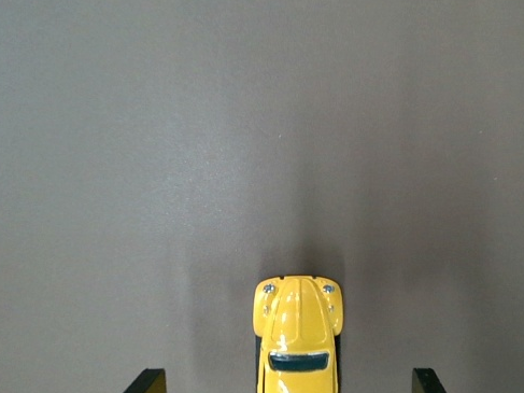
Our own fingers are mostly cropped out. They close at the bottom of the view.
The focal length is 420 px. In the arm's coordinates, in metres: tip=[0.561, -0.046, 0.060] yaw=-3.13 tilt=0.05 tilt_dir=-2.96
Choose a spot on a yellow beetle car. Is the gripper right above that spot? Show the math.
Yellow beetle car: pixel (297, 308)
Where the gripper would land: (291, 339)
Offset right in the picture ≈ 0.003 m
Offset up in the picture ≈ 0.014 m
Picture right, in the arm's axes = (cos(yaw), sin(yaw)) = (cos(-3.13), sin(-3.13)) = (-1.000, -0.012)
Picture up, in the arm's axes = (-sin(yaw), cos(yaw)) = (0.012, -1.000)
Move = offset right × picture right + offset up × picture up = 0.003 × (-1.000, -0.012) + 0.014 × (0.012, -1.000) = (-0.003, -0.014) m
New position = tip + move = (0.561, -0.046) + (-0.003, -0.014) = (0.558, -0.060) m
Distance to move = √((-0.003)² + (-0.014)²) = 0.014 m
Lined up (within 0.02 m)? 0.014 < 0.02, so yes
